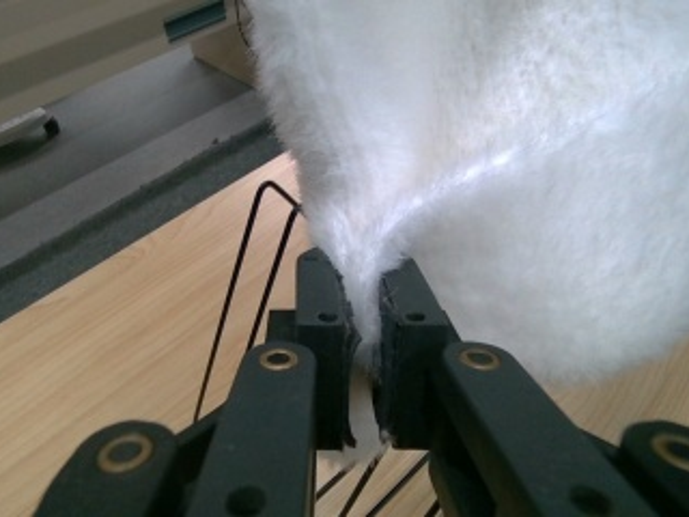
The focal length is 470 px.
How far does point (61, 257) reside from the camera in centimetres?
122.2

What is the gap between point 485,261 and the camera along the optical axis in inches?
4.03

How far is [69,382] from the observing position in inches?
14.05

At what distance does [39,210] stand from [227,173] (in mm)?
575

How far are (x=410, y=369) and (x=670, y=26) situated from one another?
8.4 centimetres

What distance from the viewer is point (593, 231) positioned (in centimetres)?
10.3

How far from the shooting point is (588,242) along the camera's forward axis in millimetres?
104

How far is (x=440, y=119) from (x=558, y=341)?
59 millimetres

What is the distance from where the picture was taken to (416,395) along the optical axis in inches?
3.09

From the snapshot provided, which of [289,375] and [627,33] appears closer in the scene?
[289,375]

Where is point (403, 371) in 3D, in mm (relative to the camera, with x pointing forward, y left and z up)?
(77, -9, -18)

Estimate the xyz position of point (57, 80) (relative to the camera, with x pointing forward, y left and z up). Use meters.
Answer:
(1.138, 0.741, 0.459)

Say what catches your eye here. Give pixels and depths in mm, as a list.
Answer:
- white knit [494,162]: 97 mm

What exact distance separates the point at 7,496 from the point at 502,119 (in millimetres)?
384

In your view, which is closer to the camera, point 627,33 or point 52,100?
point 627,33

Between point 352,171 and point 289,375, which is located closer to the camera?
point 289,375

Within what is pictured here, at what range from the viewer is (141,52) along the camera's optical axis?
4.154 ft

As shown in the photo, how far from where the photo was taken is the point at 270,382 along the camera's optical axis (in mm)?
64
